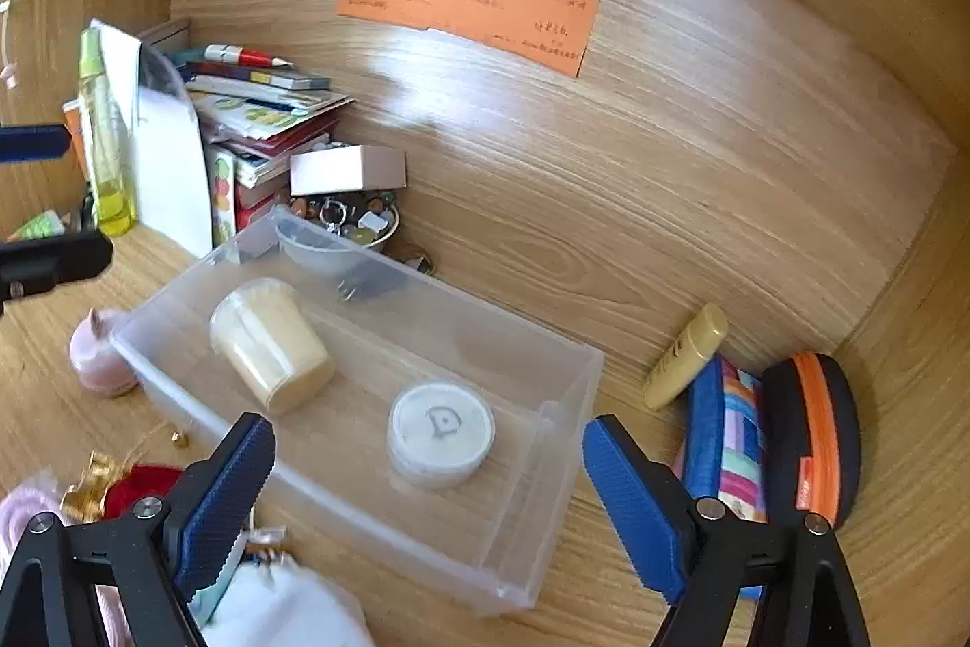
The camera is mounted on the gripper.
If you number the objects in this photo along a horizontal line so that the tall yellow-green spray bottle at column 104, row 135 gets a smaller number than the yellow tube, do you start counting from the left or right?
left

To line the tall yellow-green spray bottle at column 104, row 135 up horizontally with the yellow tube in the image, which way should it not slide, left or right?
left

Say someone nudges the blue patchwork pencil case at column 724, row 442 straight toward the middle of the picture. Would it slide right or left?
left

